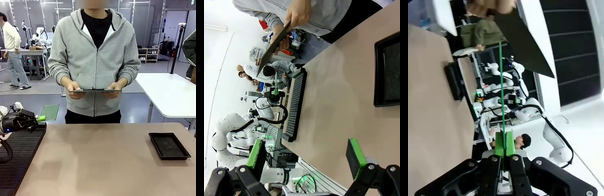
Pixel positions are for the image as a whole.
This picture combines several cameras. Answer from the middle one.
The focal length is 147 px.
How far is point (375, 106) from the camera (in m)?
0.340
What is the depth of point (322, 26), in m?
0.661
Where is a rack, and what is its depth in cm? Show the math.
Position in the image: (294, 104)
Opposite edges: (288, 141), (300, 67)
Size in the image = sqrt((300 - 288)^2 + (141 - 67)^2) = 75 px
True size ≈ 47.6 cm
Depth = focal length * true size / size in the image = 147 * 47.6 / 75 = 93.3 cm
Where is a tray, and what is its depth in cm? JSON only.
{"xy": [397, 67], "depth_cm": 30.9}
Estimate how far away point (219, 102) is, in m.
4.781
